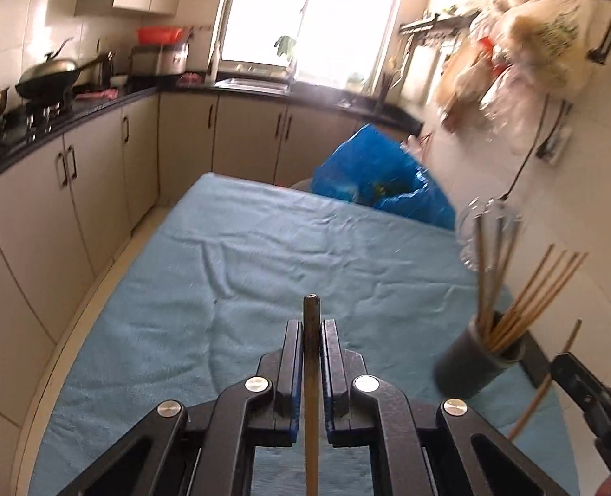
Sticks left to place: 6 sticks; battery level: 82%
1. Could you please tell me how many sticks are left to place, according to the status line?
6 sticks
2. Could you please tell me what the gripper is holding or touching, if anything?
A thin wooden stick
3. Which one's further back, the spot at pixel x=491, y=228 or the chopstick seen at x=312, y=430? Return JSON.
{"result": "spot at pixel x=491, y=228"}
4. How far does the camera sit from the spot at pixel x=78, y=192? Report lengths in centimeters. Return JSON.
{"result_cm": 82.7}
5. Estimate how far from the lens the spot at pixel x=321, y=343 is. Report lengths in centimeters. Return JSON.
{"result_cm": 10.8}
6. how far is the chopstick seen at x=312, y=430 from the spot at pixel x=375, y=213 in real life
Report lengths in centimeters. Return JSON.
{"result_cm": 55.1}
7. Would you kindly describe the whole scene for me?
This is a kitchen with light-coloured cabinets, a dark countertop and a bright window above the sink. In the middle is a table with a blue-grey cover, with a blue plastic bag at its far end and a dark cup of thin sticks on the right. A black two-jaw gripper reaches in from the bottom of the view.
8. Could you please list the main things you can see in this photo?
Table with blue-grey cover, sticks, dark holder, blue plastic bag, cabinets, wok, sink, window
